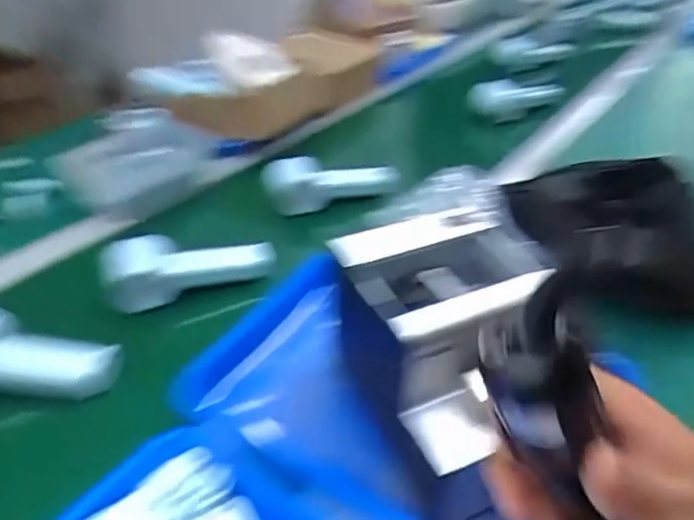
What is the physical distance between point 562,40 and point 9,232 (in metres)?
1.333

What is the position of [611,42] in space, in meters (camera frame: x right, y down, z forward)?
(0.827, -0.680, 1.739)

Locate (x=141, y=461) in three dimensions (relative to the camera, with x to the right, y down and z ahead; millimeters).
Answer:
(-152, 150, 413)

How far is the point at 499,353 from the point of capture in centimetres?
20.8

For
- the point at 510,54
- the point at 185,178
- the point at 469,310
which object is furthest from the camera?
the point at 510,54

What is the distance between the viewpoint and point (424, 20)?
1714mm

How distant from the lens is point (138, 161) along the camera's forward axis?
33.09 inches

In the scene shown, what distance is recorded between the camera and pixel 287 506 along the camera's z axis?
0.390 metres

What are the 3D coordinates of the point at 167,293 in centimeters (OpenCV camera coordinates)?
(-18.9, 3.5, 58.7)

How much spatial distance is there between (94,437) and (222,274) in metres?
0.208

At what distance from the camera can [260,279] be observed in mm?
625

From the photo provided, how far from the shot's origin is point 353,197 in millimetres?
789

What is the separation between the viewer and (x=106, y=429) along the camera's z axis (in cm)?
56.5

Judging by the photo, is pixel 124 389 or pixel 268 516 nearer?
pixel 268 516

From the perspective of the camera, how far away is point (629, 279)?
2.033ft

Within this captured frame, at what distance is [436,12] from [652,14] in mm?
995

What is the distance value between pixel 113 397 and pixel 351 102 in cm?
82.9

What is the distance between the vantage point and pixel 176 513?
1.264ft

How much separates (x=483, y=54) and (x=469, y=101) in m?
0.415

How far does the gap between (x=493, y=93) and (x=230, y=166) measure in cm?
52.8

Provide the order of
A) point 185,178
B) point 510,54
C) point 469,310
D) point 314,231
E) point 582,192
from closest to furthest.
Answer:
point 469,310 → point 582,192 → point 314,231 → point 185,178 → point 510,54

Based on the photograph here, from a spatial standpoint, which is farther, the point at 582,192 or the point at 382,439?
the point at 582,192

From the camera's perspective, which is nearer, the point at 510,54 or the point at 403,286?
the point at 403,286
